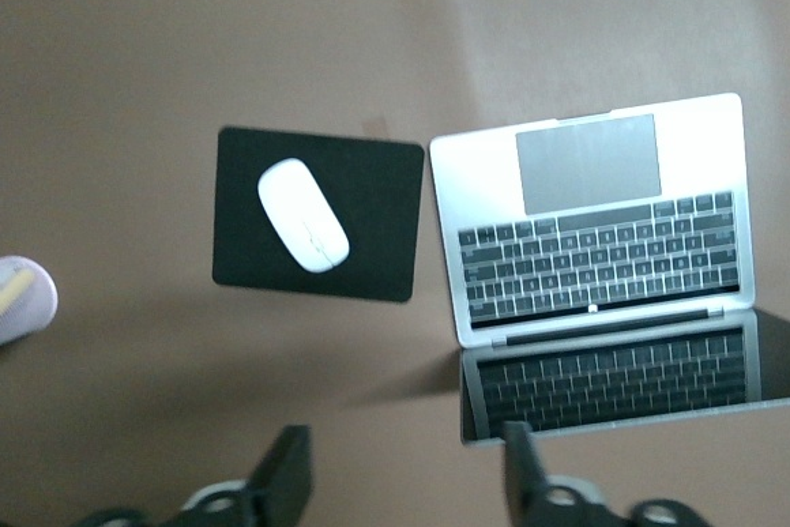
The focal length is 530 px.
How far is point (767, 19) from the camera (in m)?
0.50
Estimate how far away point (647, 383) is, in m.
0.40
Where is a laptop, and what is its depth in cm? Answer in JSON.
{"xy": [601, 224], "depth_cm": 51.8}
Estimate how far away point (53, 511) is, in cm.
57.6
